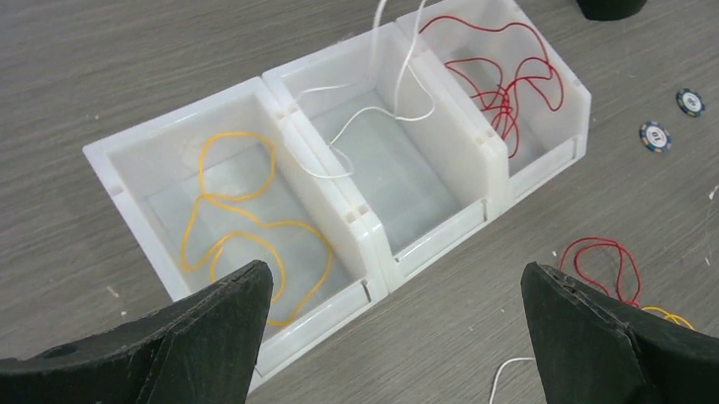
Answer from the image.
(1) How far left or right of the fingertips is the white divided tray near (552, 130)?
Solution: Right: 14.2 cm.
(2) What's the forward offset of the white three-compartment tray near (436, 182) from the fingertips along the tool axis?
Solution: About 20.1 cm.
(3) Determine the left-right offset of the white three-compartment tray near (436, 182) from the fingertips.
Solution: Right: 2.7 cm.
